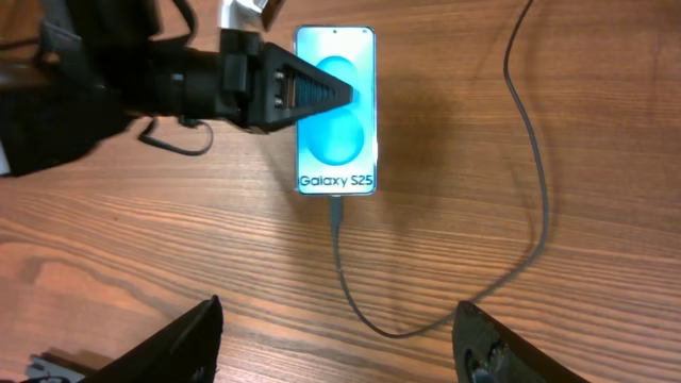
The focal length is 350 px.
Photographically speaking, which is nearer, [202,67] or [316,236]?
[202,67]

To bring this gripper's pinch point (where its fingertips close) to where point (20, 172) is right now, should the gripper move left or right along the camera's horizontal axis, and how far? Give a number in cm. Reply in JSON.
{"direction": "left", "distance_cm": 20.5}

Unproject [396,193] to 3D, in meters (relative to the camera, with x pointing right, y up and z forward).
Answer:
(0.064, -0.003, 0.375)

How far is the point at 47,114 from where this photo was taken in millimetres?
218

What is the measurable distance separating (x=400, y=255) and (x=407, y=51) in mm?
240

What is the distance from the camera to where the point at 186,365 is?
0.245 ft

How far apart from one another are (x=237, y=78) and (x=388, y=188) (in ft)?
0.649

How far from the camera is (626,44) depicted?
0.335m

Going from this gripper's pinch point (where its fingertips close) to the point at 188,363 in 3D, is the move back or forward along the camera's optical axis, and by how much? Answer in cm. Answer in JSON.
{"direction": "back", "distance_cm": 2.0}

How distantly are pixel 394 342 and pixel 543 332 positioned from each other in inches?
5.28

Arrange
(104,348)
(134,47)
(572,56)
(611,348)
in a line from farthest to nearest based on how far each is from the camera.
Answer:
1. (104,348)
2. (572,56)
3. (611,348)
4. (134,47)

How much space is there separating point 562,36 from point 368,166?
26.1 cm

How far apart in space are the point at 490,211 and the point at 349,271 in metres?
0.157

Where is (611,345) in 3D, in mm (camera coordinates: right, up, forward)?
(230, -130, 286)

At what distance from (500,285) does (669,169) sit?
0.581ft

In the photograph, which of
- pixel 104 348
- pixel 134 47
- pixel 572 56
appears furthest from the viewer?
pixel 104 348

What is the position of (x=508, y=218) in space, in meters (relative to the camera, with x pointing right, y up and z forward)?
(0.166, -0.027, 0.334)

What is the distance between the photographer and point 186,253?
447 mm

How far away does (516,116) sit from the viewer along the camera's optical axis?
0.353m

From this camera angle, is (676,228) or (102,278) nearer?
(676,228)

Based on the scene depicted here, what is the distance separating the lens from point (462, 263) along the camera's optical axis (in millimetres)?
338

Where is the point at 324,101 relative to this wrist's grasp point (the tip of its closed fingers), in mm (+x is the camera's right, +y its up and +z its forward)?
(-10, 106, 182)

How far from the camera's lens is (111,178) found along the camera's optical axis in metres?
0.524

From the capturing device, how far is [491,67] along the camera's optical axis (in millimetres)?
373

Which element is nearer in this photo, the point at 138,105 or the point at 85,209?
the point at 138,105

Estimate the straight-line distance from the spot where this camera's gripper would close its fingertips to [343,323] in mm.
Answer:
287

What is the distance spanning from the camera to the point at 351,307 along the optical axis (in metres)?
0.363
